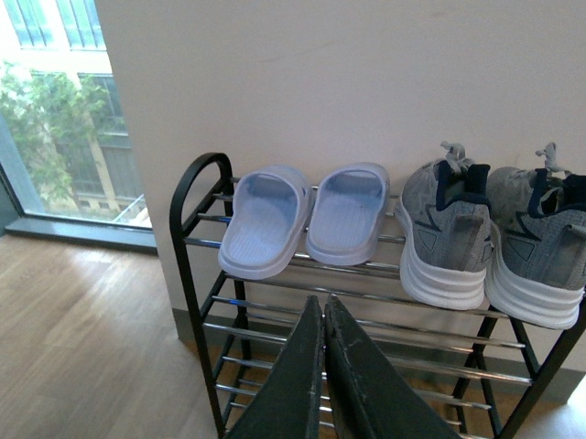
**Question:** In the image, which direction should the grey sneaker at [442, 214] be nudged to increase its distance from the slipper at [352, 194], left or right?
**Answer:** right

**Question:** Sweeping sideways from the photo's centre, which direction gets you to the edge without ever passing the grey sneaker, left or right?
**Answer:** left

